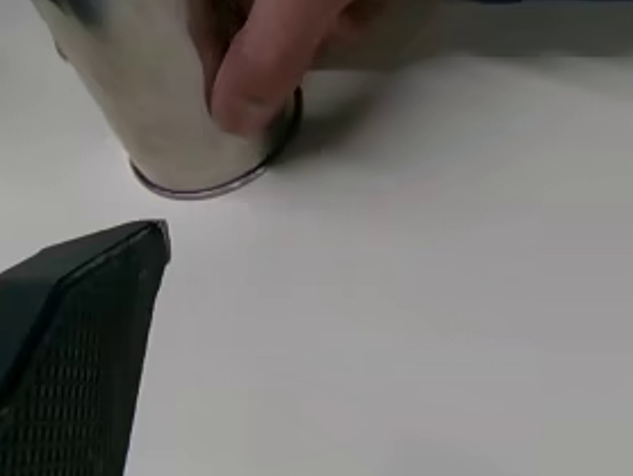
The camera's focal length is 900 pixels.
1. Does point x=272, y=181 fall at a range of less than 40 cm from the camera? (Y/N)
Y
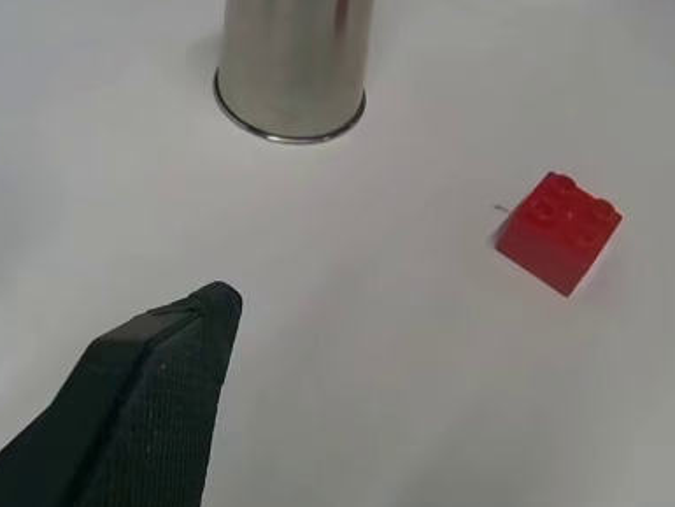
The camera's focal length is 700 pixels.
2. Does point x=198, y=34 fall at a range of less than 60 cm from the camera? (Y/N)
Y
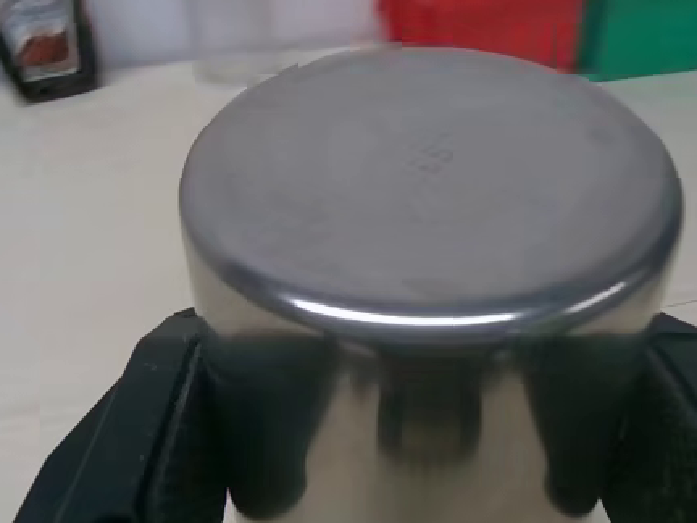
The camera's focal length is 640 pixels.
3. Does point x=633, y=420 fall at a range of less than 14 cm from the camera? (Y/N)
Y
